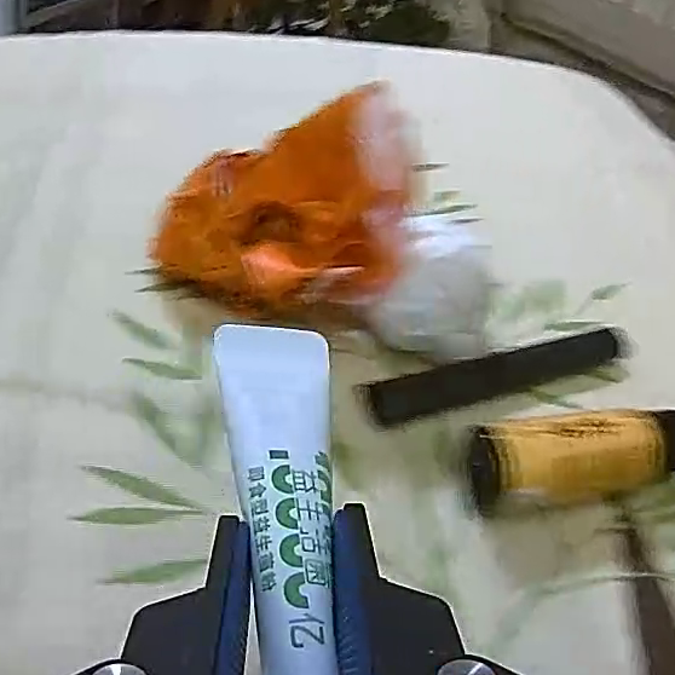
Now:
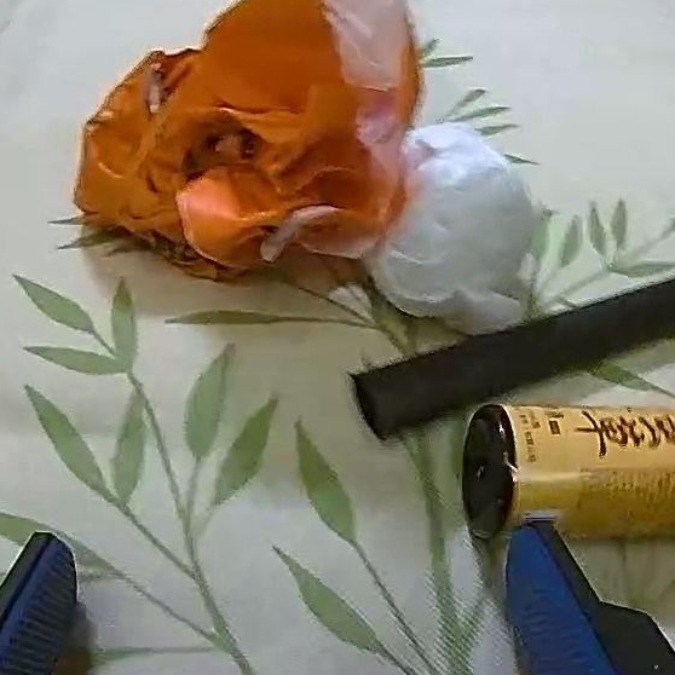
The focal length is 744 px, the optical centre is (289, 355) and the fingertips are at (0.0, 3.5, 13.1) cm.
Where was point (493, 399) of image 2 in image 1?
[459, 408]
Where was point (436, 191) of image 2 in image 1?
[424, 263]
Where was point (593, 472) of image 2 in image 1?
[559, 459]
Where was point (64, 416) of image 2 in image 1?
[157, 408]
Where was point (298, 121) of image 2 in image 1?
[333, 208]
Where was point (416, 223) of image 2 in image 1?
[416, 284]
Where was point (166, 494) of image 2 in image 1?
[230, 461]
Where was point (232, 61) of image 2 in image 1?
[287, 164]
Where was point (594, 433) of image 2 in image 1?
[559, 434]
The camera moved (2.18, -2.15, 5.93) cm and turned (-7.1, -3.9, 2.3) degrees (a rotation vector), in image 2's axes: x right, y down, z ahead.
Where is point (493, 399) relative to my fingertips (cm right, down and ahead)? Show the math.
In image 1: (459, 408)
Lens distortion: small
Without the rotation = (459, 408) rotated by (7.1, 3.9, -2.3) degrees = (513, 308)
Disparity in y = 308 − 399 = -91 px
Pixels from centre = 308 − 355 = -47 px
Depth = (focal length × move down − pixels from centre × move ahead) / disparity = (744 × (-2.15) − (-47) × 5.93) / (-91) = (-1599.6 − (-278.71)) / (-91) = -1320.89 / (-91) = 14.5 cm
Right of the camera = (x − centre x) × depth / focal length = (493 − 289) × 14.5 / 744 = 4.0 cm
Down from the camera = (y − centre y) × depth / focal length = (399 − 355) × 14.5 / 744 = 0.9 cm
From the fingertips = (right, down, depth) − fingertips = (4.0, 0.9, 14.5) − (0.0, 3.5, 13.1) = (4.0, -2.6, 1.4) cm
Between the fingers? no
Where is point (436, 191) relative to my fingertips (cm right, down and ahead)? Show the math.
In image 1: (424, 263)
Lens distortion: small
Without the rotation = (424, 263) rotated by (7.1, 3.9, -2.3) degrees = (475, 159)
Disparity in x = 475 − 436 = 39 px
Pixels from centre = 475 − 289 = 186 px
Depth = (focal length × move right − pixels from centre × move ahead) / disparity = (744 × 2.18 − 186 × 5.93) / 39 = (1621.92 − 1102.98) / 39 = 518.94 / 39 = 13.3 cm
Right of the camera = (x − centre x) × depth / focal length = (436 − 289) × 13.3 / 744 = 2.6 cm
Down from the camera = (y − centre y) × depth / focal length = (191 − 355) × 13.3 / 744 = -2.9 cm
From the fingertips = (right, down, depth) − fingertips = (2.6, -2.9, 13.3) − (0.0, 3.5, 13.1) = (2.6, -6.4, 0.2) cm
Between the fingers? no
